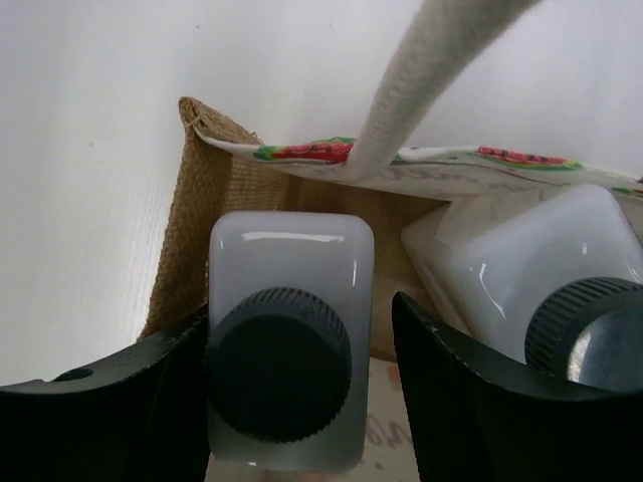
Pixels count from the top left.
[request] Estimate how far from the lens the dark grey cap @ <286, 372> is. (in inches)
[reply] The dark grey cap @ <286, 372> is at a depth of 4in.
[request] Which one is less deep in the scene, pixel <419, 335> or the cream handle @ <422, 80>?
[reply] Between pixel <419, 335> and the cream handle @ <422, 80>, the one more in the foreground is the cream handle @ <422, 80>.
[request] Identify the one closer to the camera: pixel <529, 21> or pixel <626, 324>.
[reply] Of pixel <529, 21> and pixel <626, 324>, the lower depth value goes to pixel <626, 324>.
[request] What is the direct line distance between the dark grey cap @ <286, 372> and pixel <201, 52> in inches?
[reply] The estimated distance from pixel <201, 52> to the dark grey cap @ <286, 372> is 10in.
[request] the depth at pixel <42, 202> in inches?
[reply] Pixel <42, 202> lies at roughly 11in from the camera.
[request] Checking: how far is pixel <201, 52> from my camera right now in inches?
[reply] The camera sees pixel <201, 52> at a depth of 10in.
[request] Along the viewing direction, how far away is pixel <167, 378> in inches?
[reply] Pixel <167, 378> has a depth from the camera of 3in.
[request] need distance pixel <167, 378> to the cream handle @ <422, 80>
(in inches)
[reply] The cream handle @ <422, 80> lies at a distance from pixel <167, 378> of about 3in.
